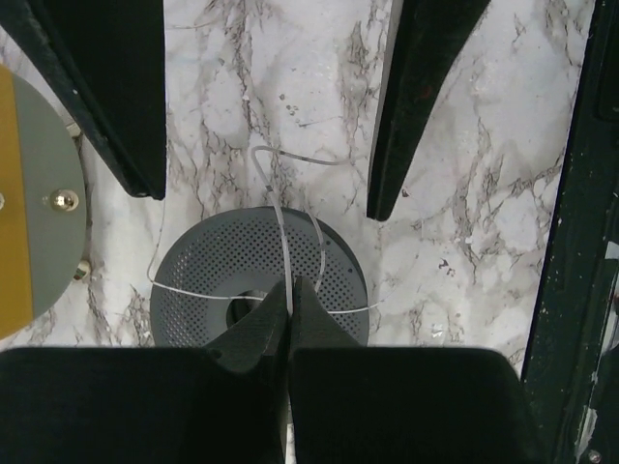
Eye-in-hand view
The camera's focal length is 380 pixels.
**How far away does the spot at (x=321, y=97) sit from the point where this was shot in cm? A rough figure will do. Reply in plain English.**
37 cm, roughly.

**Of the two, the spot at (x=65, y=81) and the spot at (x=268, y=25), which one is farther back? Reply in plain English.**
I think the spot at (x=268, y=25).

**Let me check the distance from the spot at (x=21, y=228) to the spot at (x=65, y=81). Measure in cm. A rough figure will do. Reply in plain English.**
32 cm or so.

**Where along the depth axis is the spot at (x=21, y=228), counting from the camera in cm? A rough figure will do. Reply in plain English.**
Its depth is about 32 cm.

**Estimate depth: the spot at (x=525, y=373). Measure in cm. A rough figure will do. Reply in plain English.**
38 cm from the camera.

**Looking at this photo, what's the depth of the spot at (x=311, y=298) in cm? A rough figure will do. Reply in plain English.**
Around 12 cm.

